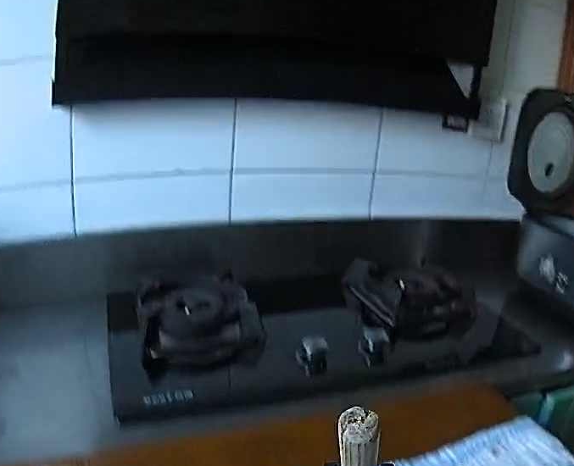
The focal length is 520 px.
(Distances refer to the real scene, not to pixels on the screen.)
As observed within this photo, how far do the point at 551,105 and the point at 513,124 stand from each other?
20.1cm

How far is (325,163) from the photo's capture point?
1156mm

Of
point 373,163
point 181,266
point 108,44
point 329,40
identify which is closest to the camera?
point 108,44

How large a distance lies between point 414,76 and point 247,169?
411 millimetres

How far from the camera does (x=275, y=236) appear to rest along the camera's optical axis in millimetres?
1141

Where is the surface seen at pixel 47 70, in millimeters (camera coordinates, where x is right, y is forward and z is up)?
(-464, 911, 333)

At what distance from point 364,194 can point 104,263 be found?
596 millimetres

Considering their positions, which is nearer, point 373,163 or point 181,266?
point 181,266

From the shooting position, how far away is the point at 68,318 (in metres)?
0.92

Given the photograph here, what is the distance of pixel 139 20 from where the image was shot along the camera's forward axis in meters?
0.85

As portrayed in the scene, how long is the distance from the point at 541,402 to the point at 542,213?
1.659 feet

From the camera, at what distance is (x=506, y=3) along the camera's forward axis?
116.0 centimetres

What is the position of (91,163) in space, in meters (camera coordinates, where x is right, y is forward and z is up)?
(-0.391, 0.995, 0.151)

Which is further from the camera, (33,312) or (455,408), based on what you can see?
(33,312)

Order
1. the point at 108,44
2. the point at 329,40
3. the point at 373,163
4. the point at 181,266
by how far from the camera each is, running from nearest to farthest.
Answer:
the point at 108,44, the point at 329,40, the point at 181,266, the point at 373,163

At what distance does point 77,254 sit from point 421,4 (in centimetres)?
86.0

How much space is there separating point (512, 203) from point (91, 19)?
1136mm

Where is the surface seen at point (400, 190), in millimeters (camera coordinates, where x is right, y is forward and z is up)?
(267, 1233, 107)

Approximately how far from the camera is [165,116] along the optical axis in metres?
1.02

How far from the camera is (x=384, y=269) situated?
1089mm

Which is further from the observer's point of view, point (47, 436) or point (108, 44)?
point (108, 44)

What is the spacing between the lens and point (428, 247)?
4.188ft

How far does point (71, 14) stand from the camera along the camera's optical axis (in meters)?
0.81
